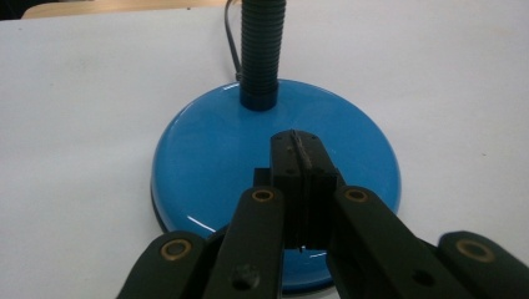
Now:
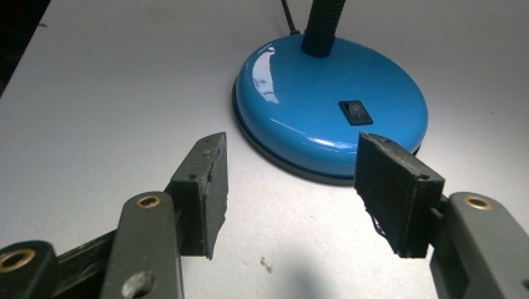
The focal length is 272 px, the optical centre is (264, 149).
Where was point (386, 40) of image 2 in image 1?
[353, 70]
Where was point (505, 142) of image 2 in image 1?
[505, 195]
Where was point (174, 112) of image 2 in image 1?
[79, 199]
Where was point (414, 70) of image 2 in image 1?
[387, 105]
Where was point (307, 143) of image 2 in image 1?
hidden
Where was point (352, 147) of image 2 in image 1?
hidden
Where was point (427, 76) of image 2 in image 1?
[402, 112]
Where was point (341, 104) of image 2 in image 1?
hidden
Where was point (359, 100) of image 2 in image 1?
hidden
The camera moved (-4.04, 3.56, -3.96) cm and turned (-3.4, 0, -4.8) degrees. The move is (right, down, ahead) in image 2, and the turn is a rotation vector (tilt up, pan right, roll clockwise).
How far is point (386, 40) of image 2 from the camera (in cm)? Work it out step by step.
Same point in image 1: (353, 70)
Lens distortion: small
Corrected for the turn = (353, 70) rotated by (3.4, 0, 4.8) degrees = (362, 60)
Shift in x = 362 - 386 = -24 px
Pixels from centre = 362 - 264 = 98 px
Depth = (focal length · move right - pixels from centre · move ahead) / shift = (272 · (-4.04) - 98 · (-3.96)) / (-24) = (-1098.88 - (-388.08)) / (-24) = -710.8 / (-24) = 29.6 cm
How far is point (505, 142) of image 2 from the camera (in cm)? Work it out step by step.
Same point in image 1: (505, 195)
Lens distortion: small
Corrected for the turn = (505, 195) rotated by (3.4, 0, 4.8) degrees = (499, 198)
Shift in y = 198 - 142 = 56 px
Pixels from centre = 198 - 149 = 49 px
Depth = (focal length · move down - pixels from centre · move ahead) / shift = (272 · 3.56 - 49 · (-3.96)) / 56 = (968.32 - (-194.04)) / 56 = 1162.36 / 56 = 20.8 cm
